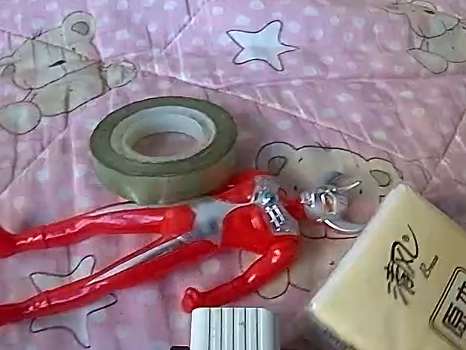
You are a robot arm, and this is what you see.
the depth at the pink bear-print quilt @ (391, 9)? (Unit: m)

About 0.20 m from the camera.

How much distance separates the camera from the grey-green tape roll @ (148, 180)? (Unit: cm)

It's 14 cm away.

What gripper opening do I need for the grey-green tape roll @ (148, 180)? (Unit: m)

Around 0.05 m across.

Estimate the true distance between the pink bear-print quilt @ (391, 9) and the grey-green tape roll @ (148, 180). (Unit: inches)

roughly 6 in

